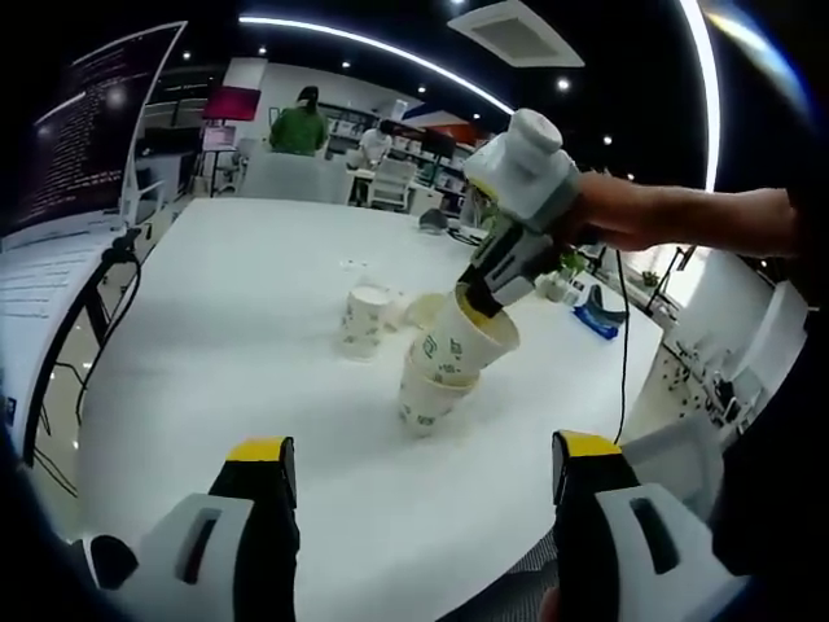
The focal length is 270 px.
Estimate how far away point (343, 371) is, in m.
0.34
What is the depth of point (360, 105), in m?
3.73
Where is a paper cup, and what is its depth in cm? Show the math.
Location: (454, 350)
Opposite edges: (434, 321), (491, 362)
Size in pixels = √((491 - 434)² + (362 - 321)²) = 70 px
Physical size ≈ 5.9 cm
Depth = focal length · physical size / size in pixels = 270 · 5.9 / 70 = 22.8 cm
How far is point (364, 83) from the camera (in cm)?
348.3
